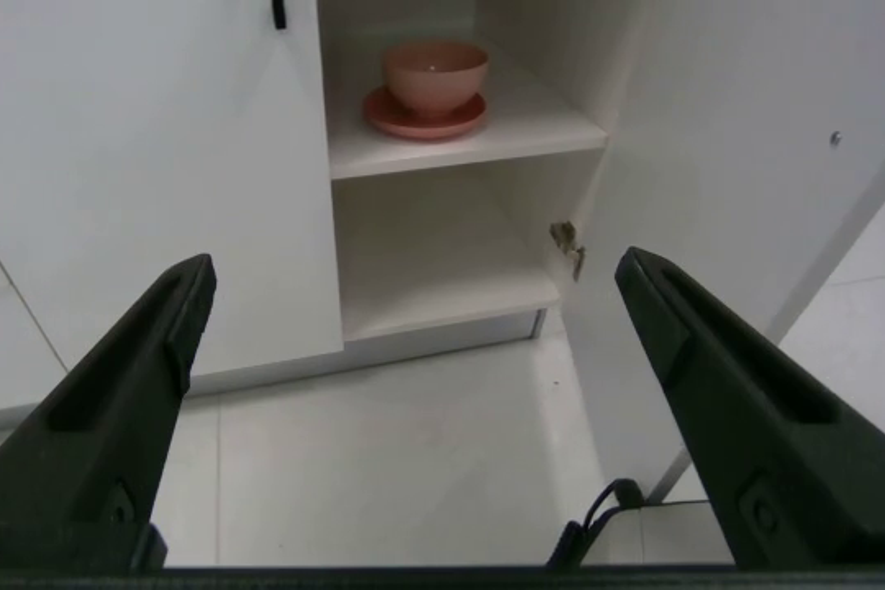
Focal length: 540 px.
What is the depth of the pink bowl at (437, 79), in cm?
68.5
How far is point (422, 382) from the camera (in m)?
0.877
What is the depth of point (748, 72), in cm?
49.8
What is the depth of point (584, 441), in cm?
80.3
